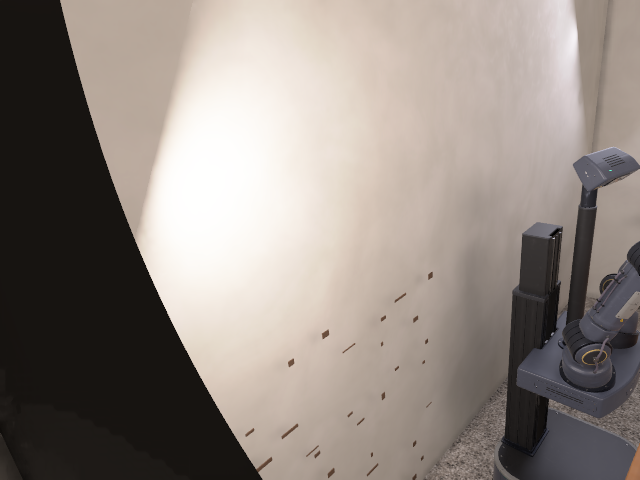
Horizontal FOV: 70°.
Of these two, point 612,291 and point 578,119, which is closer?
point 612,291

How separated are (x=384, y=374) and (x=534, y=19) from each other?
1.666 metres

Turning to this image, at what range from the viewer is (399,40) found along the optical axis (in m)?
1.367

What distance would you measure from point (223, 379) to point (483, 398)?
178.8cm

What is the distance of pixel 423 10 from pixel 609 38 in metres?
1.991

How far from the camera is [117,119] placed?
0.831 m

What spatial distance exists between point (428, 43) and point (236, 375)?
46.34 inches

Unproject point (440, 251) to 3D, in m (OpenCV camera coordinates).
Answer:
(0.475, 0.045, 1.792)

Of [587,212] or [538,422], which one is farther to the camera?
[538,422]

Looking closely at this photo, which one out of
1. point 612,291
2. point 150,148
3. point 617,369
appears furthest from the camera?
point 617,369

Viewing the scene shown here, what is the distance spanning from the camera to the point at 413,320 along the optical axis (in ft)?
5.302

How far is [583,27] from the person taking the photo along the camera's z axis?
2.466 meters

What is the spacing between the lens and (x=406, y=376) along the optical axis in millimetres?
1784

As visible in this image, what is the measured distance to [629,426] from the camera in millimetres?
2223

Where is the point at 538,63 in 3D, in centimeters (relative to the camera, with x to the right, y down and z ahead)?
(102.3, -82.6, 212.9)

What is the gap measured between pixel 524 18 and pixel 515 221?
927 millimetres

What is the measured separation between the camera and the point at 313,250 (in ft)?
4.166

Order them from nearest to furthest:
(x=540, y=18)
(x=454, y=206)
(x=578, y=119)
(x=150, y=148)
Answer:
(x=150, y=148)
(x=454, y=206)
(x=540, y=18)
(x=578, y=119)

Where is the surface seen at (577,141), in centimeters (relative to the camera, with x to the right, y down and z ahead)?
(156.1, -59.7, 275.7)

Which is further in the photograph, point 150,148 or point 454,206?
point 454,206

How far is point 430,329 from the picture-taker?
1854 mm

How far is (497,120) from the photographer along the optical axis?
6.347 ft

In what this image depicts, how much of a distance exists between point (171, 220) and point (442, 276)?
1220 millimetres
